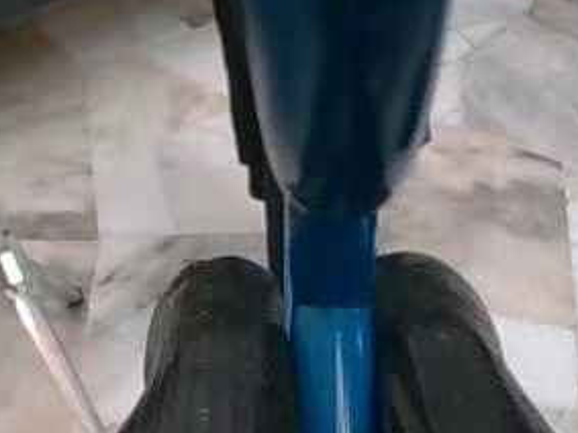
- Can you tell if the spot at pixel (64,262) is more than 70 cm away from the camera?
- Yes
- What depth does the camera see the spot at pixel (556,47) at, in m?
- Looks like 1.403 m.
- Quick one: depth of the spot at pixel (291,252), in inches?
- It's 3.1 in away.
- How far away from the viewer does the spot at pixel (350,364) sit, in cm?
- The depth is 7.5 cm.
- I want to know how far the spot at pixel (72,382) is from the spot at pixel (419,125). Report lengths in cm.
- I get 77.0 cm.
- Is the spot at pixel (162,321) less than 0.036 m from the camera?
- No
